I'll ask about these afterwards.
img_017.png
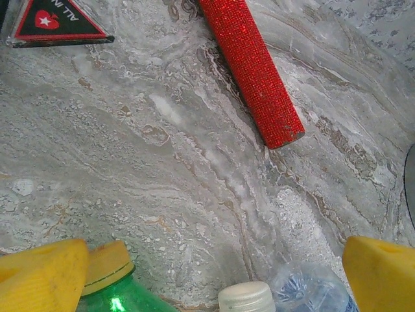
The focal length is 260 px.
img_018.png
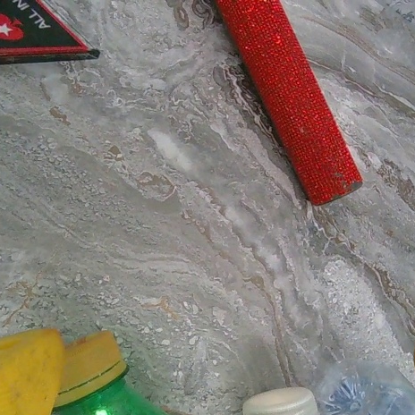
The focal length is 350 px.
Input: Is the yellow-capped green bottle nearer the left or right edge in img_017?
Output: Left
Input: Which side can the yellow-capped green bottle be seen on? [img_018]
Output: Left
